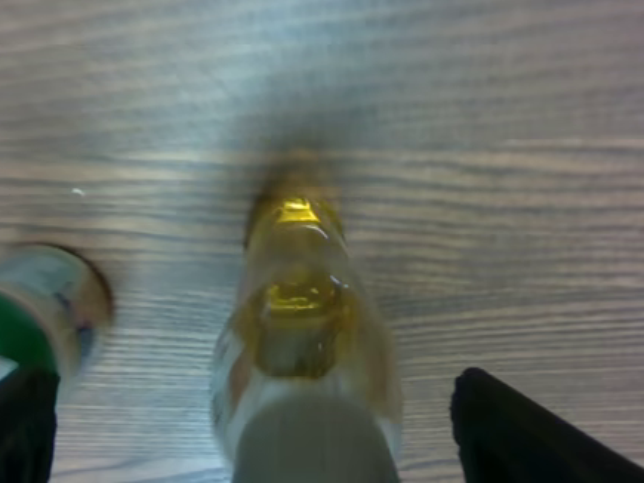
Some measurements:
Is the gripper to the left of the bottle @ (25, 307) in the image? Yes or no? Answer: No.
